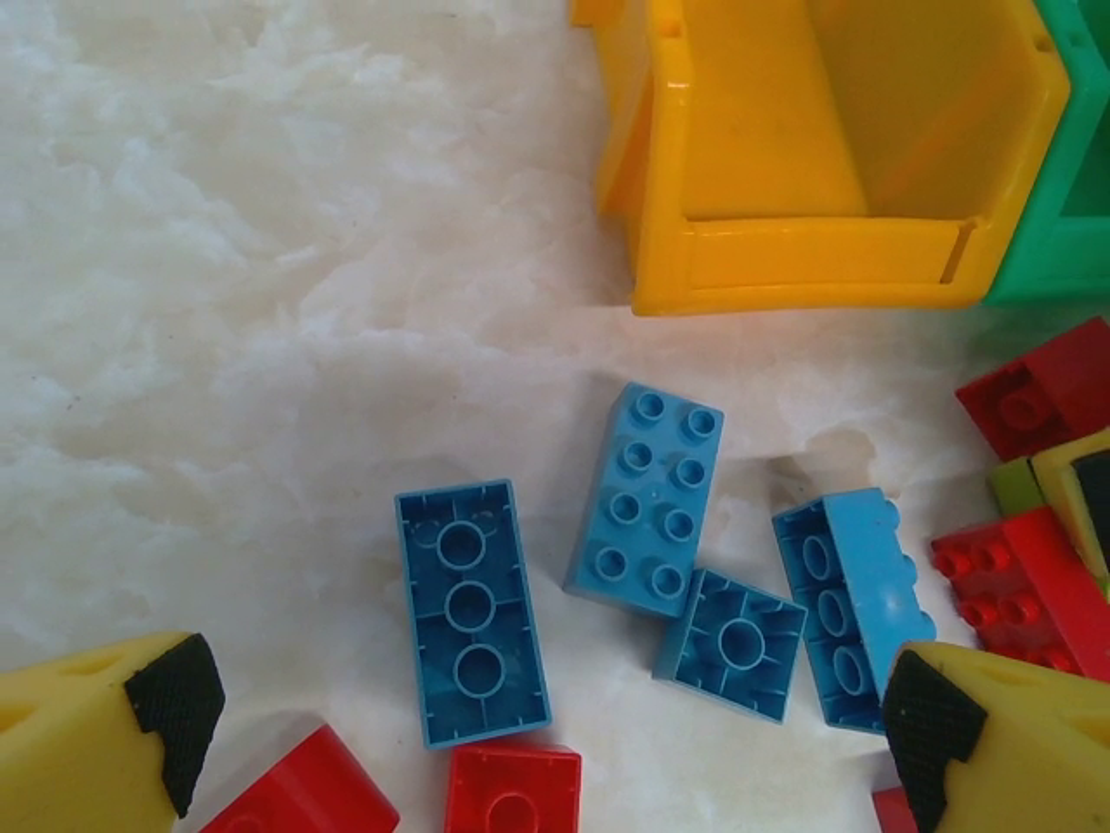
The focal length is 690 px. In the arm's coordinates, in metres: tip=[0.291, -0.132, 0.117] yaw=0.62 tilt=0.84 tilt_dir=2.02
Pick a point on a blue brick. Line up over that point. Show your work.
Blue brick: pixel (479, 669)
Where the gripper would land: (486, 676)
Gap right in the picture ≈ -0.002 m
Gap up in the picture ≈ 0.003 m
Picture right, in the arm's axes = (cos(yaw), sin(yaw)) = (cos(0.62), sin(0.62)) = (0.814, 0.581)
Picture up, in the arm's axes = (-sin(yaw), cos(yaw)) = (-0.581, 0.814)
Move = gap right · picture right + gap up · picture up = -0.002 · (0.814, 0.581) + 0.003 · (-0.581, 0.814) = (-0.003, 0.001) m
Target = tip + move = (0.291, -0.132) + (-0.003, 0.001) = (0.288, -0.131) m
Length of the move = √((-0.003)² + 0.001²) = 0.003 m
Lined up to begin with (within 0.02 m)? 0.003 < 0.02, so yes
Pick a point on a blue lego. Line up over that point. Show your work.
Blue lego: pixel (731, 649)
Where the gripper would land: (486, 676)
Gap right in the picture ≈ 0.068 m
Gap up in the picture ≈ 0.008 m
Picture right, in the arm's axes = (cos(yaw), sin(yaw)) = (cos(0.62), sin(0.62)) = (0.814, 0.581)
Picture up, in the arm's axes = (-sin(yaw), cos(yaw)) = (-0.581, 0.814)
Move = gap right · picture right + gap up · picture up = 0.068 · (0.814, 0.581) + 0.008 · (-0.581, 0.814) = (0.051, 0.046) m
Target = tip + move = (0.291, -0.132) + (0.051, 0.046) = (0.342, -0.086) m
Length of the move = √(0.051² + 0.046²) = 0.069 m
Lined up to begin with (within 0.02 m)? 0.069 ≥ 0.02, so no
